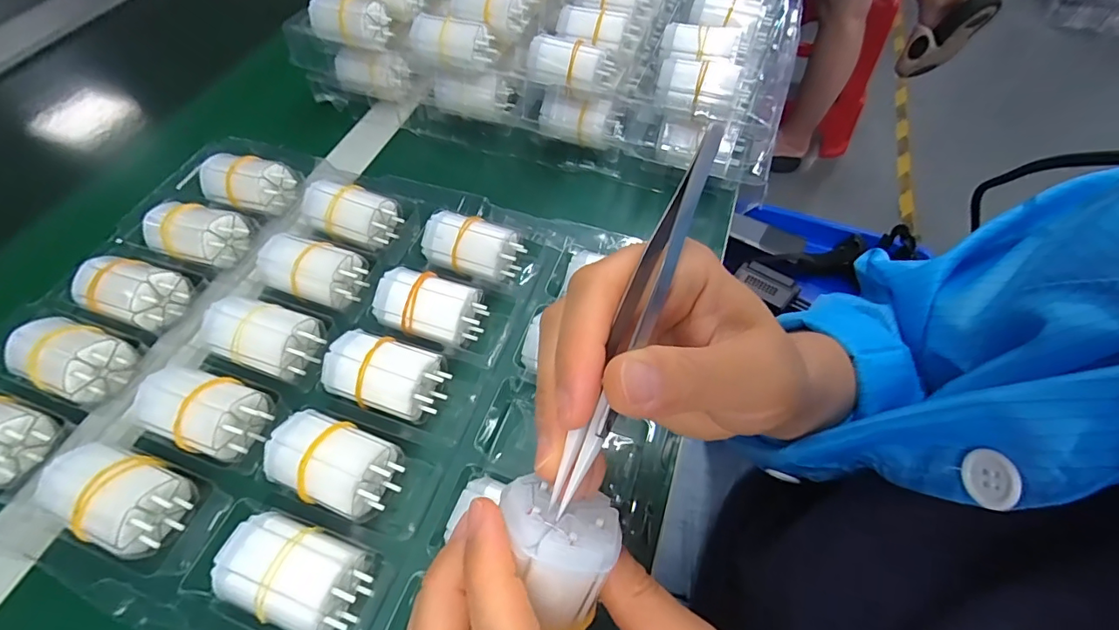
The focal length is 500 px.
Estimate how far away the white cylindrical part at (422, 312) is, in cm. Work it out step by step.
Endpoints: (374, 295), (483, 331)
Physical span ≈ 7.1 cm
Apparent span = √((483 − 374)² + (331 − 295)²) = 115 px
Depth = focal length × physical span ÷ apparent span = 500 × 7.1 ÷ 115 = 30.9 cm
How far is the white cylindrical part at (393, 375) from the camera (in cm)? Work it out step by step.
Endpoints: (323, 359), (446, 396)
Physical span ≈ 7.4 cm
Apparent span = √((446 − 323)² + (396 − 359)²) = 128 px
Depth = focal length × physical span ÷ apparent span = 500 × 7.4 ÷ 128 = 28.9 cm
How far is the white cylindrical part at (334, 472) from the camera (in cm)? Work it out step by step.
Endpoints: (268, 440), (400, 491)
Physical span ≈ 7.3 cm
Apparent span = √((400 − 268)² + (491 − 440)²) = 142 px
Depth = focal length × physical span ÷ apparent span = 500 × 7.3 ÷ 142 = 25.7 cm
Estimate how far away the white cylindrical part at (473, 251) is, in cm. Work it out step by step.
Endpoints: (422, 235), (519, 270)
Physical span ≈ 6.9 cm
Apparent span = √((519 − 422)² + (270 − 235)²) = 103 px
Depth = focal length × physical span ÷ apparent span = 500 × 6.9 ÷ 103 = 33.5 cm
